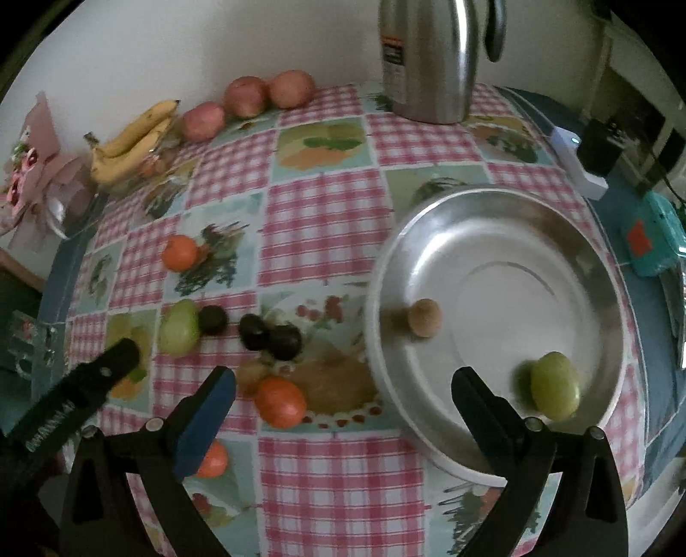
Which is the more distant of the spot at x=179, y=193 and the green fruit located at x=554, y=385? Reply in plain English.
Of the spot at x=179, y=193 and the green fruit located at x=554, y=385, the camera is farther from the spot at x=179, y=193.
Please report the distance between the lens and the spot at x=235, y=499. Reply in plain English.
The spot at x=235, y=499 lies at roughly 6.0 inches from the camera.
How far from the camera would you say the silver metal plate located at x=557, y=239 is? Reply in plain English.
The distance between the lens and the silver metal plate located at x=557, y=239 is 7.1 inches.
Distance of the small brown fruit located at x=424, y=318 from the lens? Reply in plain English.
Seen from the camera, the small brown fruit located at x=424, y=318 lies at a depth of 6.7 inches.
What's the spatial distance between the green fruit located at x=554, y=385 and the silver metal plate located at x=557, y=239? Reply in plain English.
The real-world distance between the green fruit located at x=554, y=385 and the silver metal plate located at x=557, y=239 is approximately 5.4 inches.
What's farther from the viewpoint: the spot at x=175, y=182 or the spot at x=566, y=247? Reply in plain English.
Between the spot at x=175, y=182 and the spot at x=566, y=247, the one lying at greater depth is the spot at x=175, y=182.
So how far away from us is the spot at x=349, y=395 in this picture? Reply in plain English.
The depth of the spot at x=349, y=395 is 7.1 inches.
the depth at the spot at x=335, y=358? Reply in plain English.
The spot at x=335, y=358 has a depth from the camera of 7.5 inches.
